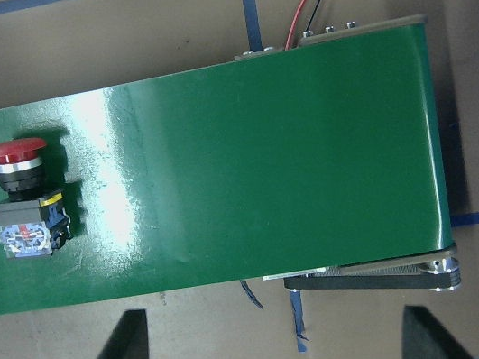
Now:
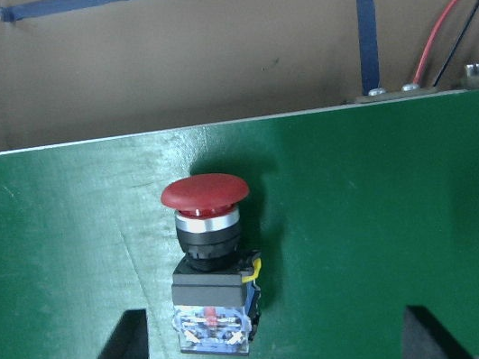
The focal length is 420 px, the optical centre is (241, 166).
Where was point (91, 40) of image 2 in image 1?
[43, 31]
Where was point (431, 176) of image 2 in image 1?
[284, 106]
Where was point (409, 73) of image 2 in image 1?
[282, 45]
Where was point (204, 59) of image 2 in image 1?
[133, 42]
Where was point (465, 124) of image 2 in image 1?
[302, 70]
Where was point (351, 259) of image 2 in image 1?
[238, 169]
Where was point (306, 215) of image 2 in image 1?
[205, 141]
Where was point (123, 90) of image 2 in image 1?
[70, 69]
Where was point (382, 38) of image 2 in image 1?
[261, 21]
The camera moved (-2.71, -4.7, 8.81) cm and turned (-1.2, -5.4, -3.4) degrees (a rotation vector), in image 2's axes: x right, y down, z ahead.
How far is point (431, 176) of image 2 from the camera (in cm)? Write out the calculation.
Same point in image 1: (284, 106)
Lens distortion: small
Without the rotation = (284, 106) rotated by (1.2, 5.4, 3.4) degrees = (329, 100)
Shift in x = 329 − 431 = -102 px
Pixels from centre = 329 − 241 = 88 px
Depth = (focal length × move right − pixels from centre × move ahead) ÷ shift = (420 × (-2.71) − 88 × 8.81) ÷ (-102) = (-1138.2 − 775.28) ÷ (-102) = -1913.48 ÷ (-102) = 18.8 cm
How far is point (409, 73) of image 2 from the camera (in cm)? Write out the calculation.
Same point in image 1: (282, 45)
Lens distortion: small
Without the rotation = (282, 45) rotated by (1.2, 5.4, 3.4) degrees = (330, 37)
Shift in x = 330 − 409 = -79 px
Pixels from centre = 330 − 241 = 89 px
Depth = (focal length × move right − pixels from centre × move ahead) ÷ shift = (420 × (-2.71) − 89 × 8.81) ÷ (-79) = (-1138.2 − 784.09) ÷ (-79) = -1922.29 ÷ (-79) = 24.3 cm
